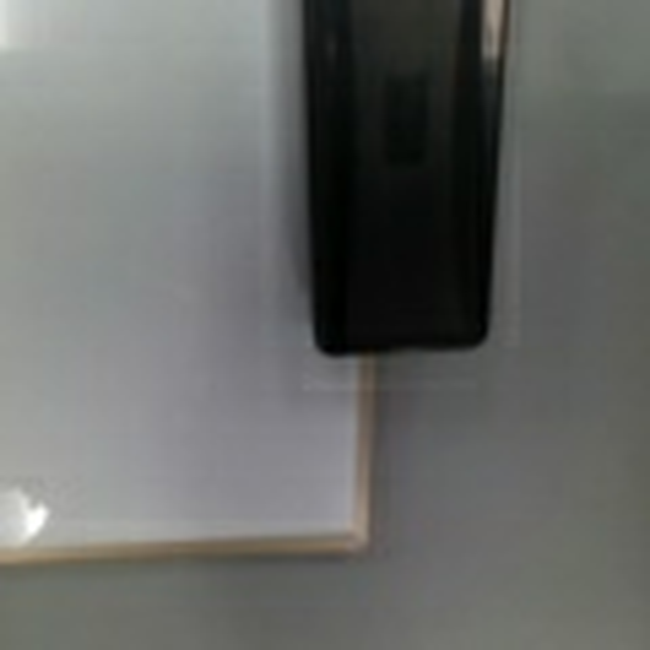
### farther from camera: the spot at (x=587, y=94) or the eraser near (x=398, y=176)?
I'd go with the spot at (x=587, y=94).

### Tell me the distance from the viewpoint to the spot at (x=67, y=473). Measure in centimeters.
26.7 centimeters from the camera.

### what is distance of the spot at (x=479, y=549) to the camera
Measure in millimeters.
293 millimeters from the camera.

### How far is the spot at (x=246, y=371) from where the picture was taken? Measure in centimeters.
Somewhere near 26.0 centimeters.

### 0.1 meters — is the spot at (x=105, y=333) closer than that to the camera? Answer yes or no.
No

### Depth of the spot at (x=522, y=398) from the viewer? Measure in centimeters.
Its depth is about 27.7 centimeters.

